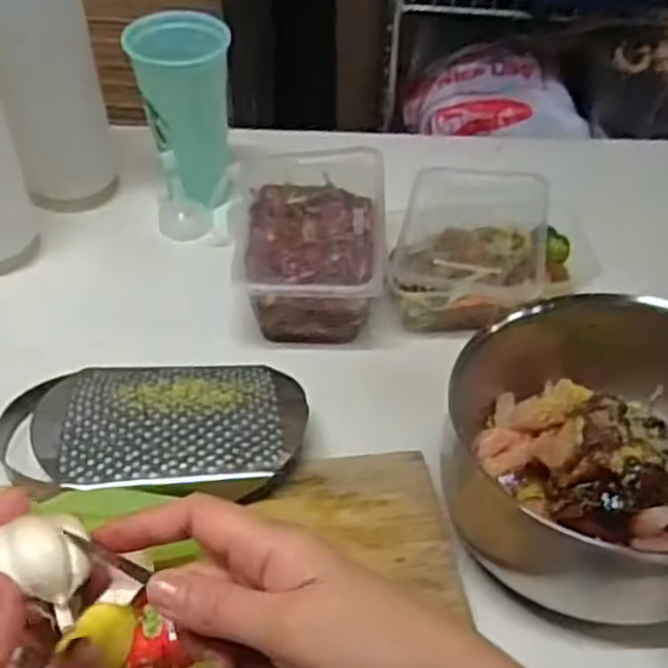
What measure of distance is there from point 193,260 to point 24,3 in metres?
0.223

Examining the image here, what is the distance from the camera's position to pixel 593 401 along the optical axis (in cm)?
45.8

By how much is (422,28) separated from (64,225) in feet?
2.321

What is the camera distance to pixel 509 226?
663 mm

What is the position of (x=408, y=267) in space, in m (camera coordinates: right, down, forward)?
(0.060, -0.045, 0.632)

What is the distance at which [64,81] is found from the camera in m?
0.698

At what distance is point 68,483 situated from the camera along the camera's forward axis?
0.458 m

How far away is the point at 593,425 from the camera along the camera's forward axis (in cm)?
44.5

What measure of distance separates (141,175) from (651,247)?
0.491 m

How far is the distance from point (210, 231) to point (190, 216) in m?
0.022

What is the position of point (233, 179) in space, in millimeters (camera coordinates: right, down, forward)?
(-88, -126, 715)

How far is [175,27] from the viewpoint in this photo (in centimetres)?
69.3

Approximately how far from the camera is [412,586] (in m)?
0.420

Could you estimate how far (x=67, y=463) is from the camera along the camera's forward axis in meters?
0.471

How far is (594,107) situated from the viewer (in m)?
1.127

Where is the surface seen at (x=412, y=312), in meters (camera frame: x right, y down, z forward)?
(0.063, -0.010, 0.626)

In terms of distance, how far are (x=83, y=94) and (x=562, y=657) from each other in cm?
59.8

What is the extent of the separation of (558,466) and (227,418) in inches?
8.46

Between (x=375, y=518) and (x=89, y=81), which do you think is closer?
(x=375, y=518)
